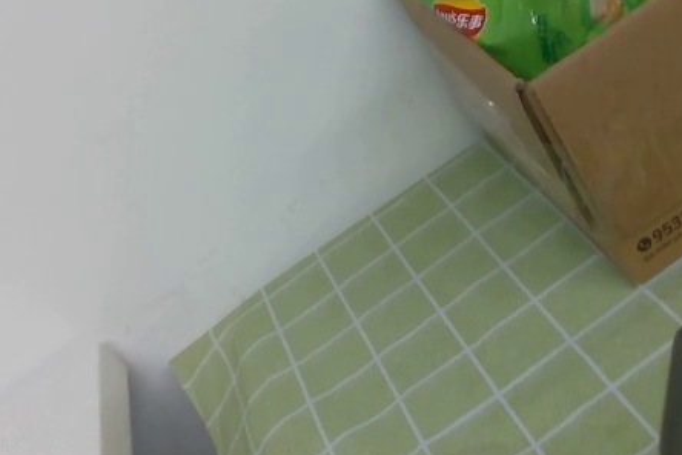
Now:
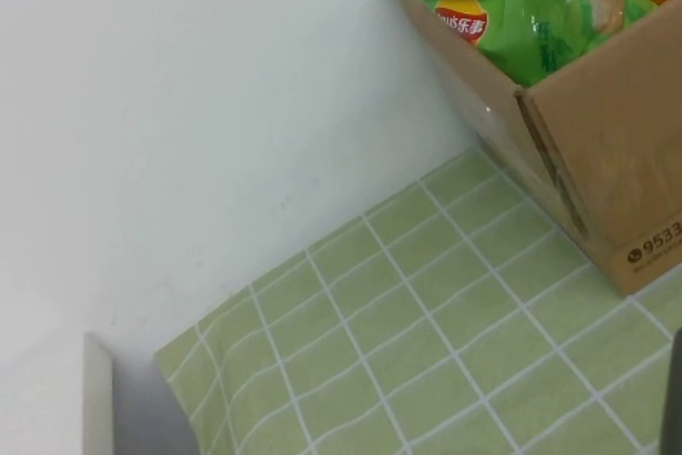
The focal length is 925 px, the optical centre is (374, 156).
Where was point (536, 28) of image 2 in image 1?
[535, 20]
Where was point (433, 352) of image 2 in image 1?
[447, 349]
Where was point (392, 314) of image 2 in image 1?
[404, 312]
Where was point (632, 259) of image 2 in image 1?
[641, 247]
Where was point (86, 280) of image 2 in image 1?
[98, 291]
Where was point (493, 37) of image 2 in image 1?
[493, 31]
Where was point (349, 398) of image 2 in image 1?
[364, 399]
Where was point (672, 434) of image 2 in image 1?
on the gripper
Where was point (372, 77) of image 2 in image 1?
[374, 76]
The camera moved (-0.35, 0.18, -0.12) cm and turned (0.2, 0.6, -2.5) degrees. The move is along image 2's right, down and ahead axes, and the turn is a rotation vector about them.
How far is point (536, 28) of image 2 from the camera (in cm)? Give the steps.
In image 1: (535, 20)
Lens distortion: small
Corrected for the turn = (535, 20) rotated by (-0.2, -0.6, 2.5) degrees = (531, 30)
Disparity in x = 531 - 536 = -5 px, too small to triangulate
Depth ≈ 46.7 cm
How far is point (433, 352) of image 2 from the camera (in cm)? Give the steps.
In image 1: (447, 349)
Lens distortion: small
Corrected for the turn = (447, 349) rotated by (-0.2, -0.6, 2.5) degrees = (429, 355)
Disparity in x = 429 - 433 = -4 px, too small to triangulate
Depth ≈ 55.7 cm
